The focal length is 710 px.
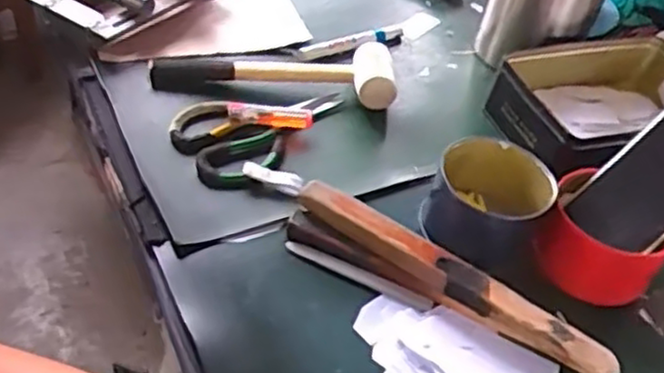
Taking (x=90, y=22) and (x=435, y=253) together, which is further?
(x=90, y=22)

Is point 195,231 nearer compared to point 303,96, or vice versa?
point 195,231

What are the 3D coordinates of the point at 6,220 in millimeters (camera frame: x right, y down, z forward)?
(-720, 75, 1539)

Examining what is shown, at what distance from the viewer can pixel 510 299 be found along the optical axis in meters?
0.57

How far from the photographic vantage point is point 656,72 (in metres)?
0.85

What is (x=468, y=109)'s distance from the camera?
2.631ft

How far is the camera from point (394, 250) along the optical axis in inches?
23.62

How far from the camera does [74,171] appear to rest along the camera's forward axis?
171.3 cm

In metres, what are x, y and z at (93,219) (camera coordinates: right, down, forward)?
(-0.556, 0.077, 1.638)

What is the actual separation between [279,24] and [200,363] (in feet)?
1.55

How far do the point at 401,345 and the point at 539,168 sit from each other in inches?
8.32

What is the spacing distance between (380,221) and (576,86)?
36.2 centimetres

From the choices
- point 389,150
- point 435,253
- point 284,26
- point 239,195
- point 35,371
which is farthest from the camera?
point 284,26

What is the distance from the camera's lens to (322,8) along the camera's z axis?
938 mm

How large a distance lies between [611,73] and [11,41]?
1624 millimetres

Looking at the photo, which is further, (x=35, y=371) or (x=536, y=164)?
(x=536, y=164)

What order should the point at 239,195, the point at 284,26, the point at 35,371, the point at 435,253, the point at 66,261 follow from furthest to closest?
the point at 66,261, the point at 284,26, the point at 239,195, the point at 435,253, the point at 35,371

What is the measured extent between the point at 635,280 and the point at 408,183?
0.697ft

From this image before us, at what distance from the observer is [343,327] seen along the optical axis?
0.57 m

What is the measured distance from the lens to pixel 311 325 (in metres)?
0.57

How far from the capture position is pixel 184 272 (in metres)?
0.59

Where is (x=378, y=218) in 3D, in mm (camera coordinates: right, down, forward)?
(39, 27, 608)

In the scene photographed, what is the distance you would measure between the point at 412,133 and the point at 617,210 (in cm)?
21.2
